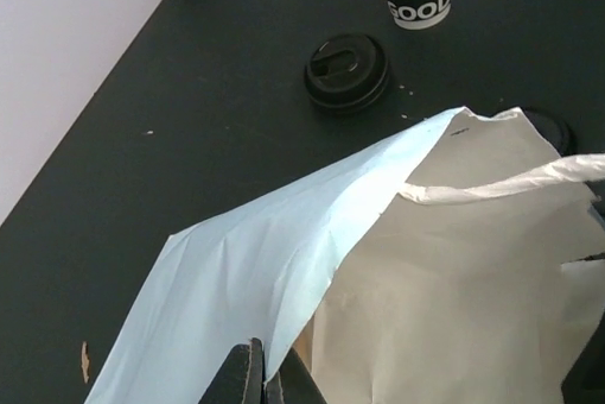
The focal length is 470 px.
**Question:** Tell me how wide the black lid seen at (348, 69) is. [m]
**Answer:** Best guess: 0.082 metres.

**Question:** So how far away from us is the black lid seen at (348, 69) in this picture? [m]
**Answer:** Looks like 0.458 metres.

